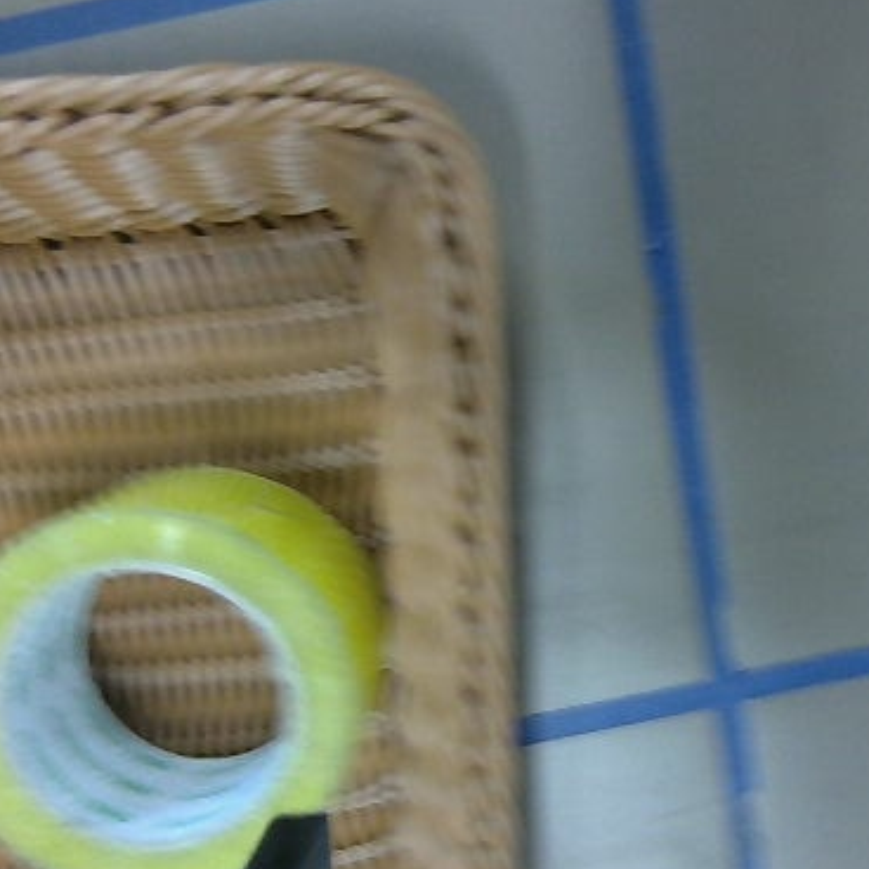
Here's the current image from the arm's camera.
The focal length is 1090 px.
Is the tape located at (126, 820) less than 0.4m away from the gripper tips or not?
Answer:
yes
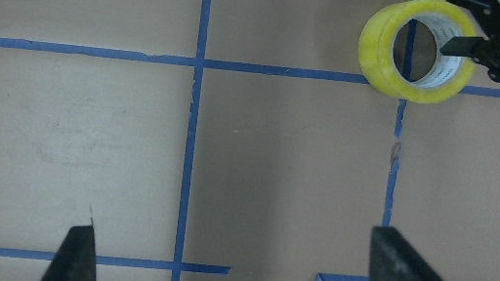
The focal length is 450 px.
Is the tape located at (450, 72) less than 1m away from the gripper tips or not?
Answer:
yes
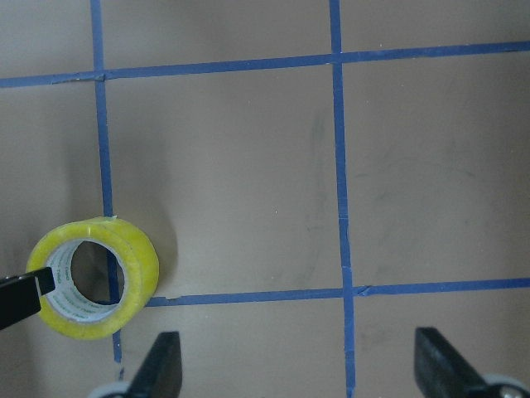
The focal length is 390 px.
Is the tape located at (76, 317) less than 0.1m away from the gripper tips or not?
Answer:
no
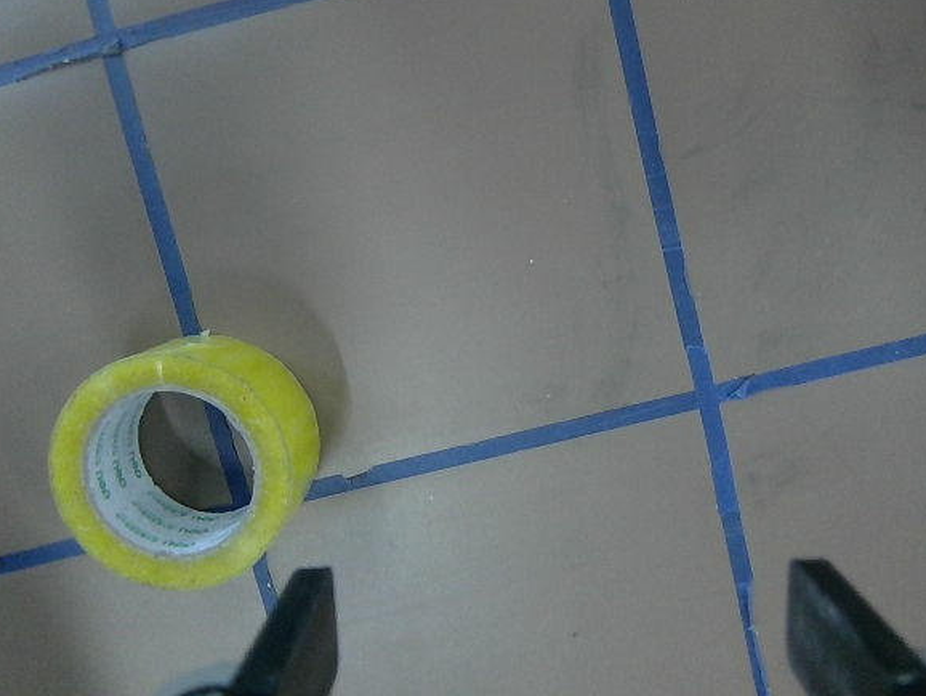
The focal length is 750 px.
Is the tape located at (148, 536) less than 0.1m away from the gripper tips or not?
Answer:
no
